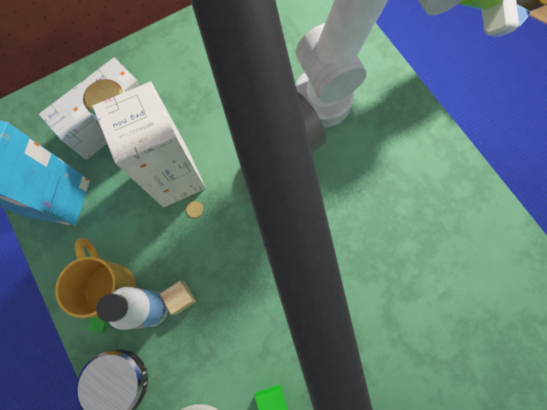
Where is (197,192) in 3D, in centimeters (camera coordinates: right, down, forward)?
(-11.8, -2.0, 61.0)

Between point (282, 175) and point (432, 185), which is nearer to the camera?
point (282, 175)

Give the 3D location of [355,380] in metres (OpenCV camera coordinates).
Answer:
(0.079, 0.171, 0.382)

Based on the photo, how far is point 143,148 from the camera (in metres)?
0.427

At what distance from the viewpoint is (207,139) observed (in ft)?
2.082

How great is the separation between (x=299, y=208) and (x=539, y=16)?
1.597 m

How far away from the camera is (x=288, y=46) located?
0.679 metres

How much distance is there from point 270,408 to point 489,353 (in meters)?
0.313

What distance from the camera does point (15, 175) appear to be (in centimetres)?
45.4

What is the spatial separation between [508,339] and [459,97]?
3.320ft

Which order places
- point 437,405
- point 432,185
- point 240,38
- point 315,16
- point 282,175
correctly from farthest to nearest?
1. point 315,16
2. point 432,185
3. point 437,405
4. point 282,175
5. point 240,38

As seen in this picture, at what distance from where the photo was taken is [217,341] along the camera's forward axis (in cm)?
55.3

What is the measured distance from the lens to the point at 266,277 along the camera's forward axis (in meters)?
0.576

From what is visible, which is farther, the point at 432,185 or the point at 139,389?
the point at 432,185

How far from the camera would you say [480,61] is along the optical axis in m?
1.374

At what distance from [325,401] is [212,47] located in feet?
1.106

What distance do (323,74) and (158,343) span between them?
1.424ft

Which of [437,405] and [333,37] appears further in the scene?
[437,405]

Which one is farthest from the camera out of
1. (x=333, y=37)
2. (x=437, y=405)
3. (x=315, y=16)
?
(x=315, y=16)

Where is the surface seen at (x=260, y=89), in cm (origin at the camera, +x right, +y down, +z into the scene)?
(-1.0, -8.5, 28.7)

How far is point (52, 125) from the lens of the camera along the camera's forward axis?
557 millimetres

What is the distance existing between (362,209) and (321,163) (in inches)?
3.79

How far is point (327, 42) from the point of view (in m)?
0.489
